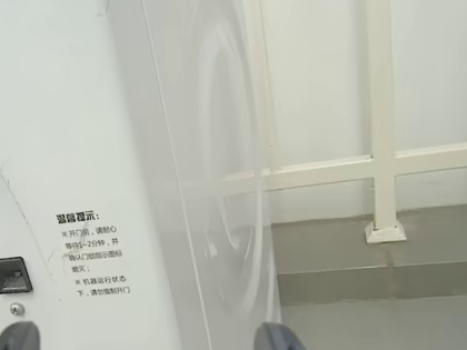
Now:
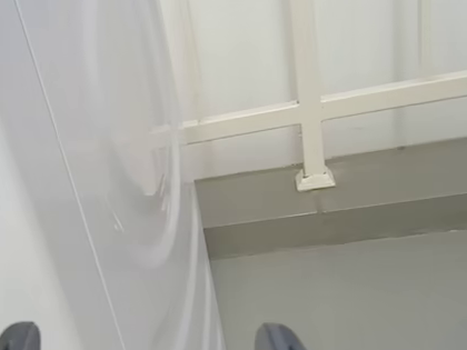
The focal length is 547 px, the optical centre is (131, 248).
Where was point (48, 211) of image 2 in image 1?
[175, 275]
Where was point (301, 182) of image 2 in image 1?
[371, 235]
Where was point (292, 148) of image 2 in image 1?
[362, 199]
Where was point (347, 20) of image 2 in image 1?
[424, 79]
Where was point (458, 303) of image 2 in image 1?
out of view
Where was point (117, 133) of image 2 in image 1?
[221, 198]
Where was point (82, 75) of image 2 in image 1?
[200, 149]
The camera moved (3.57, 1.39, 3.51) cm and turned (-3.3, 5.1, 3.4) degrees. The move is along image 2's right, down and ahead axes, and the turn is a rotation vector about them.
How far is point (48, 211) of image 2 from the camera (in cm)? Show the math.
Match in image 1: (175, 275)
Lens distortion: small
Corrected for the turn = (175, 275) rotated by (3.3, -5.1, -3.4) degrees = (127, 242)
Disparity in x = 127 - 48 = 79 px
Pixels from centre = 127 - 131 = -4 px
Depth = (focal length * move right - pixels from centre * move ahead) / disparity = (547 * 3.57 - (-4) * 3.51) / 79 = (1952.79 - (-14.04)) / 79 = 1966.83 / 79 = 24.9 cm
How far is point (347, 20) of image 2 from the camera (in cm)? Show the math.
Match in image 1: (424, 79)
Lens distortion: small
Corrected for the turn = (424, 79) rotated by (3.3, -5.1, -3.4) degrees = (358, 36)
Disparity in y = 36 - 20 = 16 px
Pixels from centre = 36 - 248 = -212 px
Depth = (focal length * move down - pixels from centre * move ahead) / disparity = (547 * 1.39 - (-212) * 3.51) / 16 = (760.33 - (-744.12)) / 16 = 1504.45 / 16 = 94.0 cm
